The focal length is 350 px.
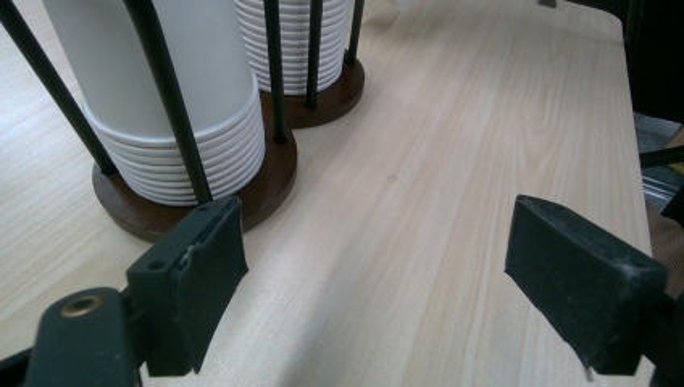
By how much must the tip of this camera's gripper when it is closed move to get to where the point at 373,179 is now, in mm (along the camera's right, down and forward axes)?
(9, -16, 98)

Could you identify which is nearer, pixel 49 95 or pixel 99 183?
pixel 99 183

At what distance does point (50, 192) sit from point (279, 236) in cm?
12.3

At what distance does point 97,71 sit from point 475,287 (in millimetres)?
183

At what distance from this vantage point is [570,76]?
1.045ft

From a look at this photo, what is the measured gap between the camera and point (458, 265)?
0.592 feet

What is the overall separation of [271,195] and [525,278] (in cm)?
12.7

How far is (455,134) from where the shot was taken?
0.814 ft

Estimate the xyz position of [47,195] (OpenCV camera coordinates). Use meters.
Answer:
(-0.154, 0.001, 0.181)

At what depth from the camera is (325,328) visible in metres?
0.153

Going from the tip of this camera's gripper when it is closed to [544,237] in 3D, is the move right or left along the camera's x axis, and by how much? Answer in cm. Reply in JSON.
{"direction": "right", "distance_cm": 3.7}

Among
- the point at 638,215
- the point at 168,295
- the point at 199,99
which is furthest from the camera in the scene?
the point at 638,215

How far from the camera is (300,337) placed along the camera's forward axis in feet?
0.490

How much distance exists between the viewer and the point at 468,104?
27.4cm

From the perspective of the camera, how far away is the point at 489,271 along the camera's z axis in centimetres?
18.0

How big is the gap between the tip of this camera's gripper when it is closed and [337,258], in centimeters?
6.8

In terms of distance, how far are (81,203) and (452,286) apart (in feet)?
0.636

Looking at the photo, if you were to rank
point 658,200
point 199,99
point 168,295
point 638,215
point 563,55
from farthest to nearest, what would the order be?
point 658,200, point 563,55, point 638,215, point 199,99, point 168,295

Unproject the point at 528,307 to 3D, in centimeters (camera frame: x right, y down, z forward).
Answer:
(9.0, 5.5, 16.9)

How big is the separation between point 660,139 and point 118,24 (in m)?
1.696

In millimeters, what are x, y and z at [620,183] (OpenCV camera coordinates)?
(187, -7, 233)

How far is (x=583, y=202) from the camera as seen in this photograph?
8.59 inches

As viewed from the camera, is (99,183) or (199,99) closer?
(199,99)

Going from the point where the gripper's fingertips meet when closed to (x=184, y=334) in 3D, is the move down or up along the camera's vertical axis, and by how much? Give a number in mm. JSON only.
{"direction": "down", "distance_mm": 20}

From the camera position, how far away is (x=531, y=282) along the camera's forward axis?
0.086 metres

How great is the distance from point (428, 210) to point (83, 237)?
17.8cm

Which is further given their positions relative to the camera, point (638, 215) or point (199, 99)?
point (638, 215)
